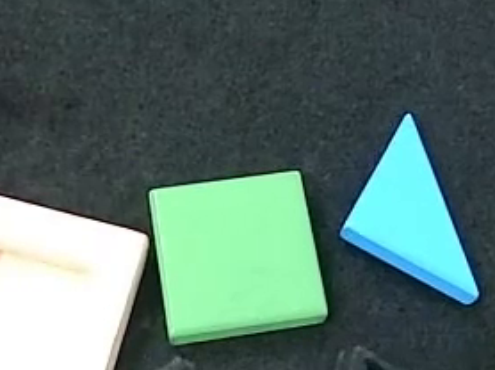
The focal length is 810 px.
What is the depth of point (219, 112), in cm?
20.1
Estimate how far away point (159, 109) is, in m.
0.200
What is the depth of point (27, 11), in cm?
20.7
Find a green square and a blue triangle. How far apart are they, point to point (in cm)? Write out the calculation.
Green square: at (235, 255), depth ≈ 18.0 cm
Blue triangle: at (399, 221), depth ≈ 18.5 cm
Offset across the image ≈ 3.8 cm
Depth offset = 18.5 - 18.0 = 0.5 cm
Total distance = sqrt(offset across the image^2 + depth offset^2) = sqrt(3.8^2 + 0.5^2) = 3.8 cm
